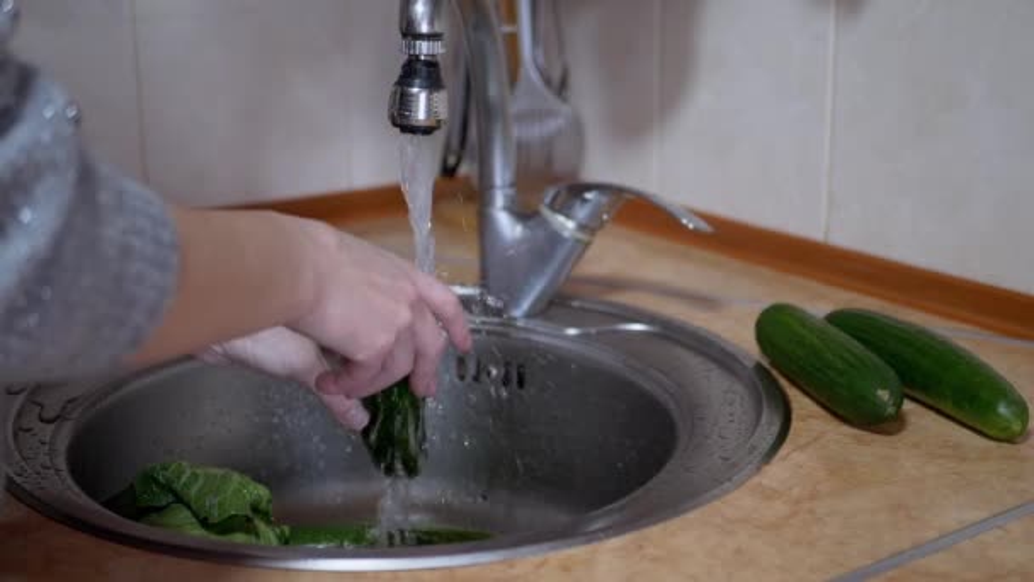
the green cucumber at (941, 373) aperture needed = 4 cm.
